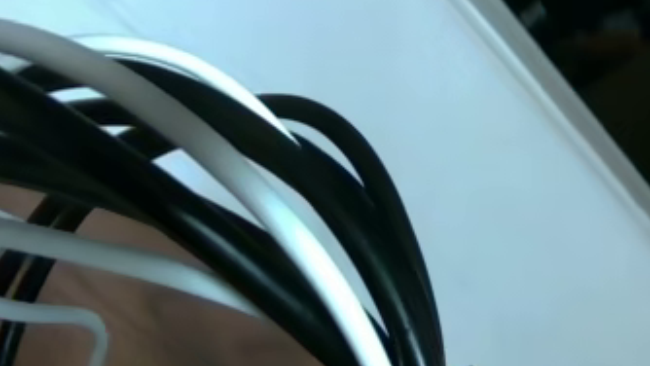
Find the real distance, not the image one, between the spot at (528, 123) and the spot at (575, 191). Answer: ~10.7 centimetres
Now determine: the spot at (460, 324) or the spot at (518, 73), which is farther from the camera? Answer: Probably the spot at (460, 324).
Estimate the distance between the camera and the spot at (180, 347). Answer: Its depth is about 58.6 centimetres.
Need depth of the spot at (411, 94) from the camera. Answer: 56.5 centimetres or so.
How far is the spot at (518, 73) located from the spot at (180, 347)? Answer: Estimated: 39.0 centimetres.
I'd like the distance from the camera to the spot at (649, 207). Answer: Around 65.1 centimetres.
Tell me the distance from the viewpoint to the spot at (575, 191). Answer: Roughly 63.3 centimetres.
What distance separates the spot at (649, 207) from the spot at (411, 94)? Answer: Around 30.9 centimetres.
